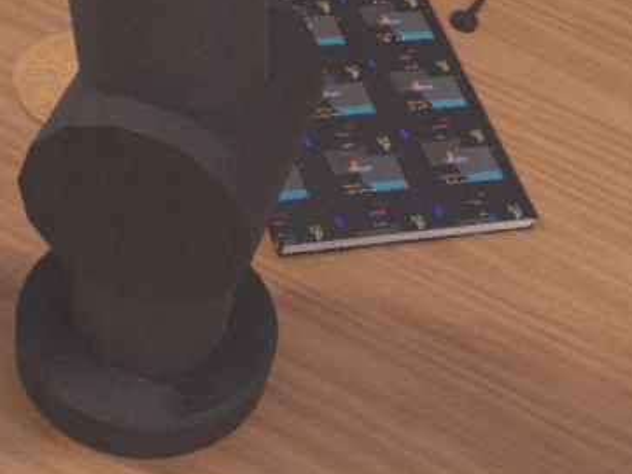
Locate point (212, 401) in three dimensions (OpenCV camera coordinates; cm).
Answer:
(-4.9, 7.9, 63.6)

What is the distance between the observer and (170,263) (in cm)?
54.3

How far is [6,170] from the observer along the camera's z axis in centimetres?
75.1

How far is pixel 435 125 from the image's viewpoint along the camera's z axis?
2.713ft

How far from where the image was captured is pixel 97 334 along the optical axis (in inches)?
24.74

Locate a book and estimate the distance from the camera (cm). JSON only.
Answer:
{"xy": [389, 123], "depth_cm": 82.0}

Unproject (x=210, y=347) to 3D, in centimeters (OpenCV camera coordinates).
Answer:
(-5.1, 5.4, 64.6)

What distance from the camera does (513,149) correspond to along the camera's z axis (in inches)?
33.17

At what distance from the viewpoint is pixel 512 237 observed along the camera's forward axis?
2.602ft

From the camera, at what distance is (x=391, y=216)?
0.770 meters

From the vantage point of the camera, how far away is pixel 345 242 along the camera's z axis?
758 mm
